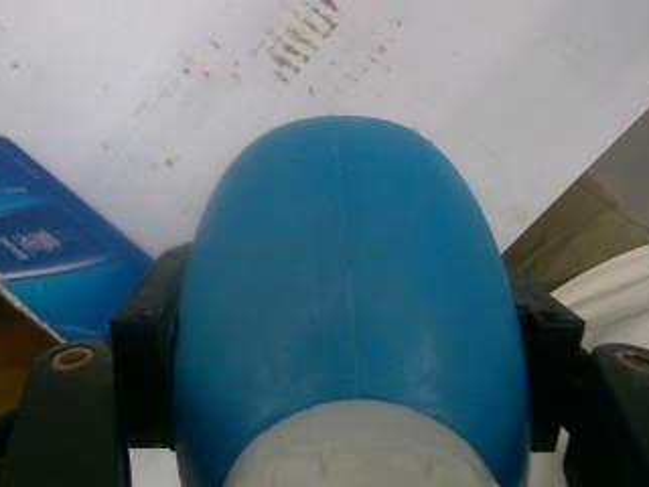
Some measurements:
Question: Which sits closer to the camera, point column 323, row 226 or point column 31, row 309, in this frame?
Answer: point column 323, row 226

Question: Which is at a greater distance from the camera, point column 236, row 49 or point column 37, row 398?
Answer: point column 236, row 49

Question: From where this photo was taken, how far away is point column 347, row 264? Use inches. Just the number.
Answer: 2.9

Question: Distance, the bottle at pixel column 339, row 305 to point column 347, row 264? Use inches. Just the number.
Answer: 0.3

Question: whether point column 510, row 67 is farther from the viewer than the bottle at pixel column 339, row 305
Answer: Yes.

Question: Compute the norm of the vector from point column 37, row 398 to point column 323, row 226. Use inches. Just the number.
Answer: 2.0

Question: How far do you reckon point column 31, row 309 is from point column 510, row 67? Use inches. Just the number.
Answer: 15.0

